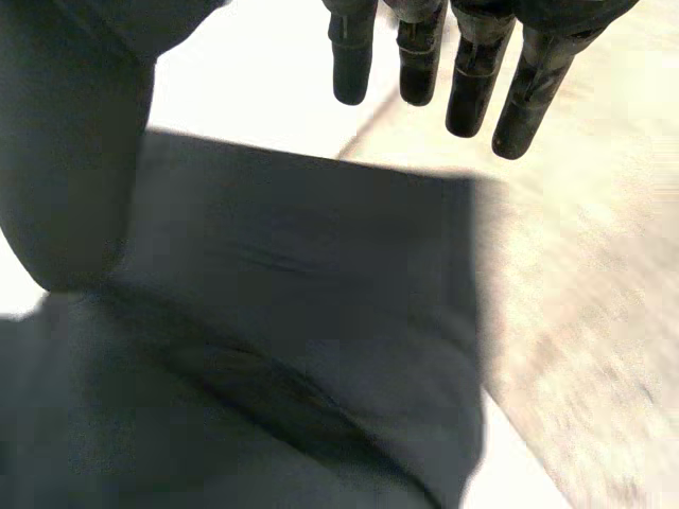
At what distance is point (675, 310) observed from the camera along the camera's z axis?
0.513 m

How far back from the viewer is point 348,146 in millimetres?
958

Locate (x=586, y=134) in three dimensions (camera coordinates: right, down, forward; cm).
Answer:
(38.1, -17.8, 63.0)

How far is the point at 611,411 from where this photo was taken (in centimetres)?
53.0

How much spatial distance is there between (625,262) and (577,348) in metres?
0.133

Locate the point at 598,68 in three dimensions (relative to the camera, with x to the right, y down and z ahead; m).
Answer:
(0.407, -0.283, 0.640)

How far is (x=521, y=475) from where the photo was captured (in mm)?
515

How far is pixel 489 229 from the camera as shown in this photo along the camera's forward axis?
0.696 meters

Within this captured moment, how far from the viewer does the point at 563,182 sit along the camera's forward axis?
25.03 inches

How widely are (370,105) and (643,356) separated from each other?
0.675 m

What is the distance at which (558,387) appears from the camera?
22.67 inches

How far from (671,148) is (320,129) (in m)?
0.611

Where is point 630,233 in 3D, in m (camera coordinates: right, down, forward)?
(0.401, -0.023, 0.563)

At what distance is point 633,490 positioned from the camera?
0.499 metres

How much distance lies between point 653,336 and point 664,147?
25.5cm

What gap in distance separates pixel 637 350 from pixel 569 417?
124 mm

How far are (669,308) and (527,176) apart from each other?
27.1 cm

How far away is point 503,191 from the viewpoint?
69.7cm
